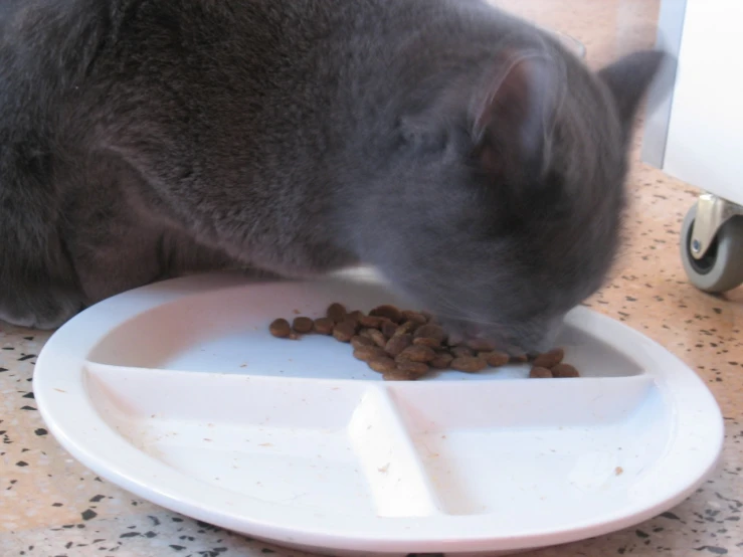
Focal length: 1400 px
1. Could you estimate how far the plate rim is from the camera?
Approximately 18.5 inches
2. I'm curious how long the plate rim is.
Approximately 9.3 inches
